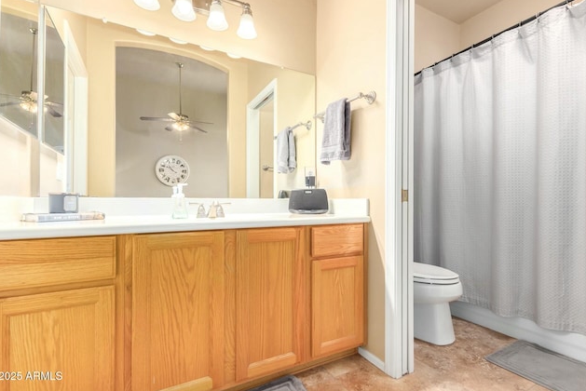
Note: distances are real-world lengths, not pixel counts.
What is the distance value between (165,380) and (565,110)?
92.8 inches

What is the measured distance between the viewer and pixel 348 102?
1616 millimetres

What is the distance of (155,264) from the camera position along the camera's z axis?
1023 millimetres

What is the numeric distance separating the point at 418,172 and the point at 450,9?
4.79 ft

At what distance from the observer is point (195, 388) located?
1.10 meters

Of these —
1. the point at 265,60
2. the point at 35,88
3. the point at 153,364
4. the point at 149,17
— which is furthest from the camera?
the point at 265,60

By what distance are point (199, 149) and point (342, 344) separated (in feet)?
4.37

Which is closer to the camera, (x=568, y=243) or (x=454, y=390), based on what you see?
(x=454, y=390)

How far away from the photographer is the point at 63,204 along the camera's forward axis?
121 cm

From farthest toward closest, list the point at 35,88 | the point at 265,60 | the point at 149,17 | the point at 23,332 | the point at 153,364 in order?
the point at 265,60, the point at 149,17, the point at 35,88, the point at 153,364, the point at 23,332

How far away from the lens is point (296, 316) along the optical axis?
1.32 metres

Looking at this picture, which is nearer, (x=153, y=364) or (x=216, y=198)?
(x=153, y=364)

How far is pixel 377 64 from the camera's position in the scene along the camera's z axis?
147 centimetres

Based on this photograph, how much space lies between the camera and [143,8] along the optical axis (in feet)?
4.95

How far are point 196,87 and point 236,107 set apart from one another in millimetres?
256

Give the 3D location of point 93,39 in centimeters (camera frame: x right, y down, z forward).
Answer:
(-101, -79, 143)

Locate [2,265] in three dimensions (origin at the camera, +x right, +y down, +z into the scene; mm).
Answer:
(-830, 201, 807)

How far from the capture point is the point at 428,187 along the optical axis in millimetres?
2272

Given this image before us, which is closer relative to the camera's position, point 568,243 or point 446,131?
point 568,243

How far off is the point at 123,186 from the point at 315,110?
1.30 meters

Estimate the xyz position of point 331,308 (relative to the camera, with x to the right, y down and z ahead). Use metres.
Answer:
(0.19, 0.57, 1.41)

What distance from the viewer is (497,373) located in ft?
4.61

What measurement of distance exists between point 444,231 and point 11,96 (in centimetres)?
262
